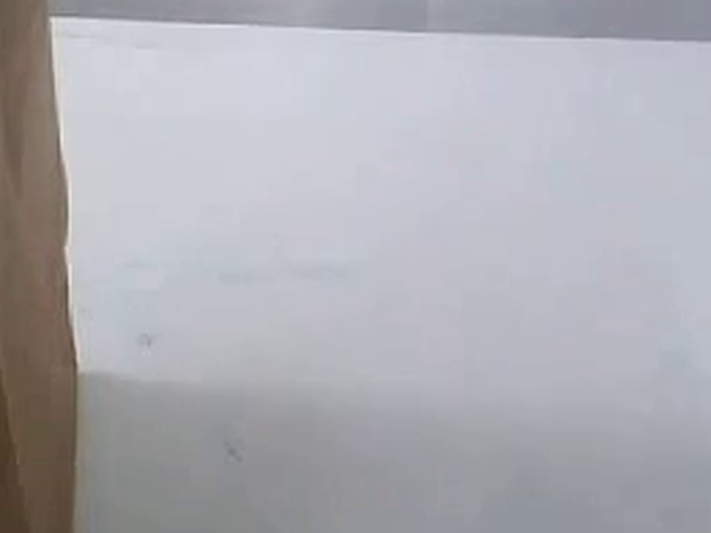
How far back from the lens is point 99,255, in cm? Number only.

53.0

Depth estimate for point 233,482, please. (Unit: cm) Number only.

41.3

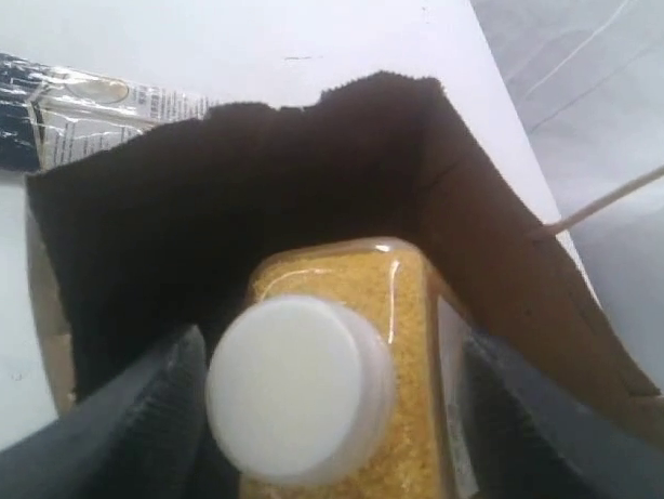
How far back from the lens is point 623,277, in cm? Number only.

61.9

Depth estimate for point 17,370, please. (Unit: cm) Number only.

34.7

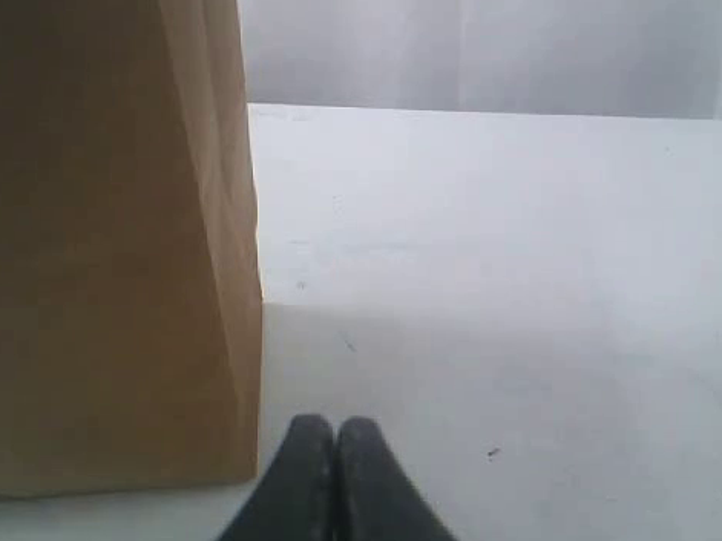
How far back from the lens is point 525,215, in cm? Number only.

55.7

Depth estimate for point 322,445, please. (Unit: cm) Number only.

10.6

